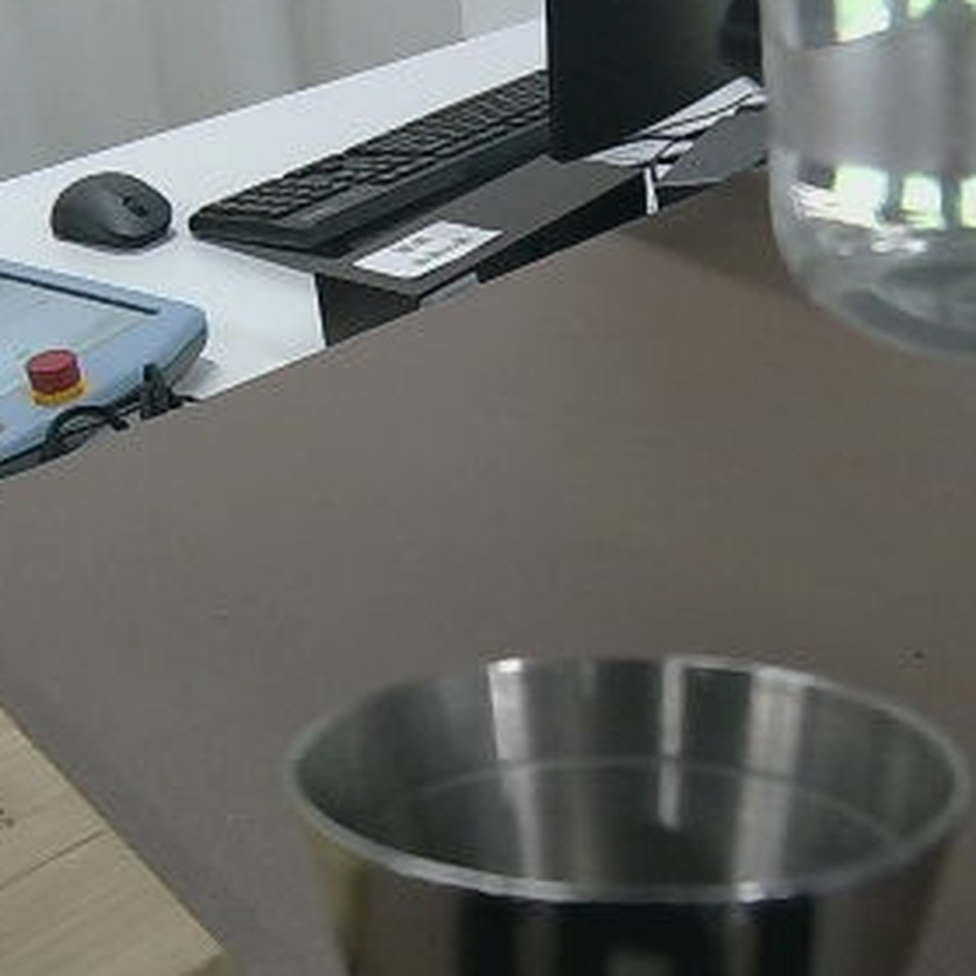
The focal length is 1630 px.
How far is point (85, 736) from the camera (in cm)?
51.9
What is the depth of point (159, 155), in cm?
142.0
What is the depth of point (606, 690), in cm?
20.7
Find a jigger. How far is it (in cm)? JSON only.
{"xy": [753, 844], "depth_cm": 19.9}
